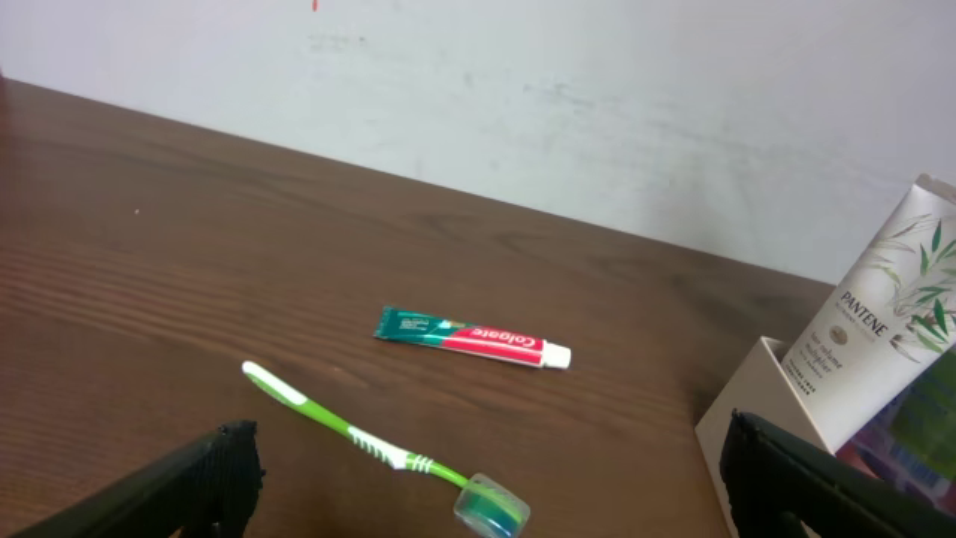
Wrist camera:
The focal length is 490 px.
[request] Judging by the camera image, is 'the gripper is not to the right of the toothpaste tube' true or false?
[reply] false
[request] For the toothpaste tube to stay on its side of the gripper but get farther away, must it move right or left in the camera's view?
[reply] left
